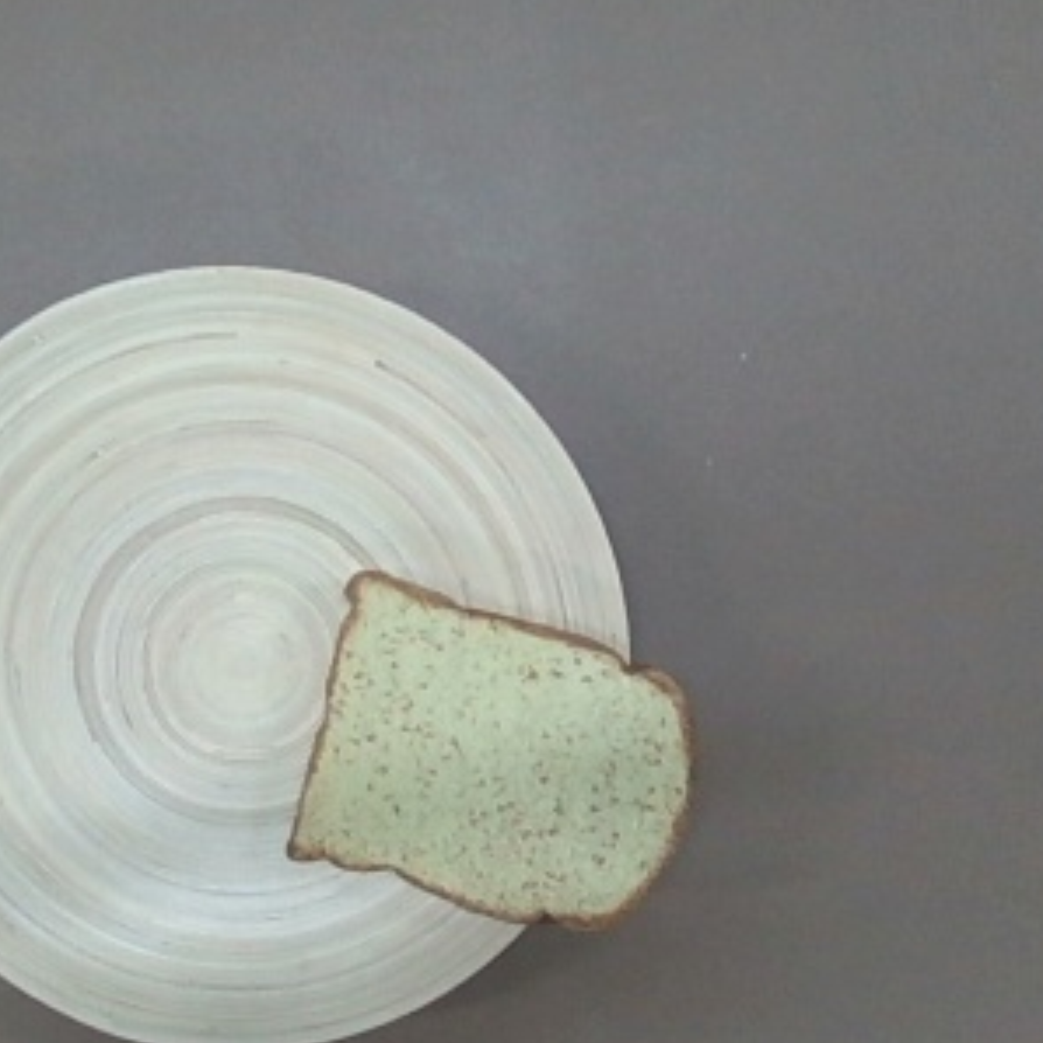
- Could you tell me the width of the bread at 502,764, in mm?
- Around 138mm across.
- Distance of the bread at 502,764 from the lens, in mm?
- About 502mm.
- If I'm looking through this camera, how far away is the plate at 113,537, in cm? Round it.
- I'd say 53cm.
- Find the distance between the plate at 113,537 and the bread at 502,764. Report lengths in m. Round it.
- I get 0.17m.
